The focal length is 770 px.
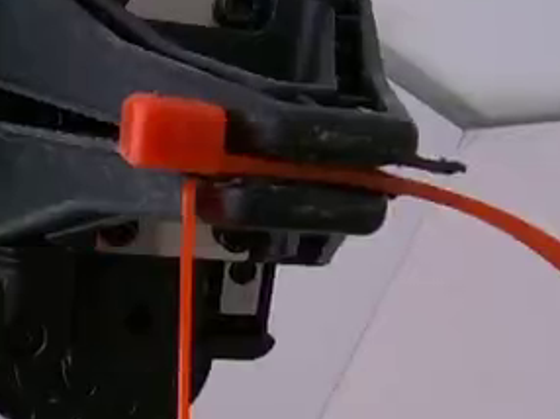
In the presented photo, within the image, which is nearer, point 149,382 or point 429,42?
point 149,382

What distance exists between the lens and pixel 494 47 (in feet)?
2.652

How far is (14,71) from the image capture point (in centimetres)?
10.9

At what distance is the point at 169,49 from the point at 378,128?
2.7 centimetres

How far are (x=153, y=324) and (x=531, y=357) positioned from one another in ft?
1.927

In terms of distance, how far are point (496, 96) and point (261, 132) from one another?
86.9cm

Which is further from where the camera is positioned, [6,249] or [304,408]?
[304,408]

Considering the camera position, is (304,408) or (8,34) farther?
(304,408)

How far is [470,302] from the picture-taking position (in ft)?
2.562

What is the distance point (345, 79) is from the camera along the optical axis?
11.1cm

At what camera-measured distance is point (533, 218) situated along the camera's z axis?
30.56 inches

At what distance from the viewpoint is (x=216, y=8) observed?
0.428 feet

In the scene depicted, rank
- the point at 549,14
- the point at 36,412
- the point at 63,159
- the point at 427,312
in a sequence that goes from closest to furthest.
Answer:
the point at 63,159 → the point at 36,412 → the point at 549,14 → the point at 427,312

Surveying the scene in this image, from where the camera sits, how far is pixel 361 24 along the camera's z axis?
0.123 metres

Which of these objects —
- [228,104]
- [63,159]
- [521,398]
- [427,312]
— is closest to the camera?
[228,104]

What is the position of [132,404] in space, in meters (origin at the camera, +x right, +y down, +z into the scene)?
(-0.044, 0.057, 0.220)

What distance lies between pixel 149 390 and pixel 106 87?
5.87 inches

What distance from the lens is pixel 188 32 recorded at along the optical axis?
124mm

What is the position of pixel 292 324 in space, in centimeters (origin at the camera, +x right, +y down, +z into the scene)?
(1.3, 13.1, 87.3)

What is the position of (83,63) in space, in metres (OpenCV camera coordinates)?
(-0.024, -0.017, 0.093)

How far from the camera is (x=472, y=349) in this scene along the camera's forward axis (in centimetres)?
74.2

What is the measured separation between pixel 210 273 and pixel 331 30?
0.188 feet

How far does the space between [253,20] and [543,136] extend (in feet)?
2.472
